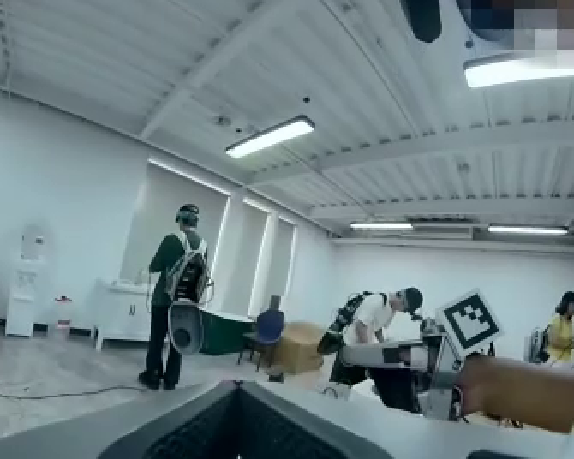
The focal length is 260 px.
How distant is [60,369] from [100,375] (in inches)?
14.33

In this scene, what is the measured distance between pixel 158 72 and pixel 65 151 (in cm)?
154.3

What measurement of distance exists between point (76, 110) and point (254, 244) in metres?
3.488

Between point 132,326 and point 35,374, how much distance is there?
124.2 cm

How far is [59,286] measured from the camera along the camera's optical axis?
7.277 ft

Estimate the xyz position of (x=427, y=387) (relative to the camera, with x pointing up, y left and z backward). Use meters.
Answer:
(-0.181, -0.172, -0.261)

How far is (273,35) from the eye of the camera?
162.5 cm

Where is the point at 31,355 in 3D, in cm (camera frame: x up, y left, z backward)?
(-111.9, 226.8, -147.7)

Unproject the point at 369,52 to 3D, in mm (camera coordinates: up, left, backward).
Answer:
(1247, -607, -1653)

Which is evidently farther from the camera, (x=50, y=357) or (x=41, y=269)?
(x=41, y=269)

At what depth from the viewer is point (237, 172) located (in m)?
3.991

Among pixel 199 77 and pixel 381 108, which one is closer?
pixel 199 77

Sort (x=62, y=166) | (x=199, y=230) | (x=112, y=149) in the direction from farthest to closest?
1. (x=199, y=230)
2. (x=112, y=149)
3. (x=62, y=166)

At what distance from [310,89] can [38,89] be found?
295.5cm

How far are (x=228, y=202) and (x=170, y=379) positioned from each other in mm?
2990

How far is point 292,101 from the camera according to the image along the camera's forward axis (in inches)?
92.59

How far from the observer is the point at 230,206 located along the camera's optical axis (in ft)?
14.182

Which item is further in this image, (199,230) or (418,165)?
(199,230)

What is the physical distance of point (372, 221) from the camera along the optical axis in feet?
15.567

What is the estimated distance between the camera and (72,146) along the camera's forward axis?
7.900 feet

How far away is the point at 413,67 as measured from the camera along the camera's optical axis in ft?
5.616

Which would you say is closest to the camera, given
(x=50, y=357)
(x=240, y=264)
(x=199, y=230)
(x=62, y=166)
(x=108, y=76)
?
(x=50, y=357)

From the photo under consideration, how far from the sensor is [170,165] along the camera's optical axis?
346.1 centimetres
